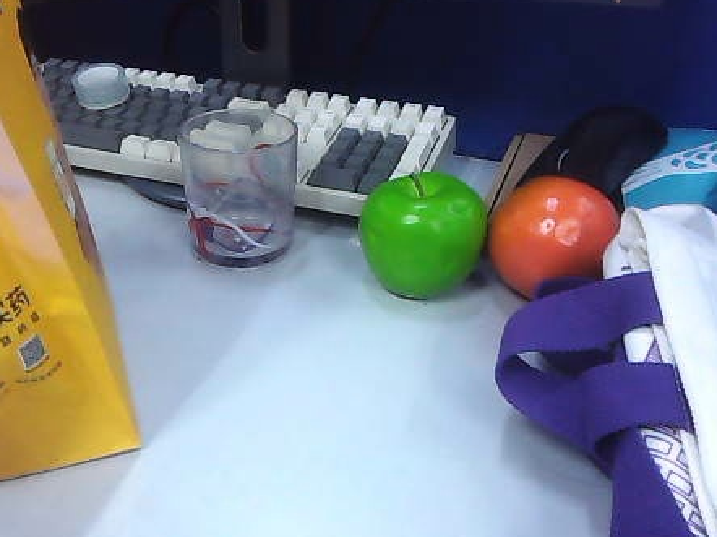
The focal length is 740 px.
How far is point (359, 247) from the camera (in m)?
0.537
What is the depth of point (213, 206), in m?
0.486
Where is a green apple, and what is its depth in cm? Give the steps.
Pixel: (422, 223)
Opposite edges: (364, 247), (485, 223)
Apparent span = sqrt((485 - 364)^2 + (247 - 223)^2) = 123 px
Physical span: about 7.6 cm
Distance from the camera = focal length * physical span / apparent span = 740 * 7.6 / 123 = 45.7 cm
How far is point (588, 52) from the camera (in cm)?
59.0
